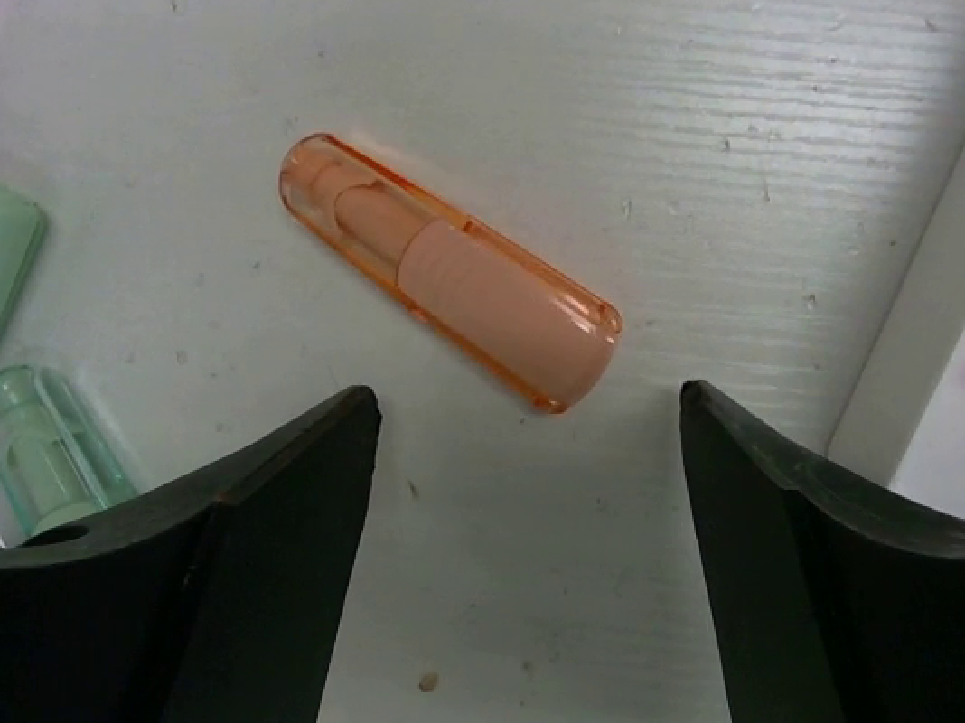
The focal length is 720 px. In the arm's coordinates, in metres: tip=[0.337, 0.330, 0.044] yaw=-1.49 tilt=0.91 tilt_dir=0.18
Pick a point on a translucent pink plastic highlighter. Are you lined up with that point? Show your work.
Translucent pink plastic highlighter: at (535, 328)
Going straight down, the gripper lands at: (533, 396)
Offset right in the image ≈ 0.001 m
Offset up in the image ≈ 0.015 m
Image right, in the arm's axes = (cos(yaw), sin(yaw)) = (cos(-1.49), sin(-1.49)) = (0.081, -0.997)
Image up, in the arm's axes = (-sin(yaw), cos(yaw)) = (0.997, 0.081)
Move = offset right · image right + offset up · image up = 0.001 · (0.081, -0.997) + 0.015 · (0.997, 0.081) = (0.015, 0.000) m
Target = tip + move = (0.337, 0.330) + (0.015, 0.000) = (0.352, 0.330) m
Length of the move = √(0.015² + 0.000²) = 0.015 m
Lined up (within 0.02 m)? 0.015 < 0.02, so yes
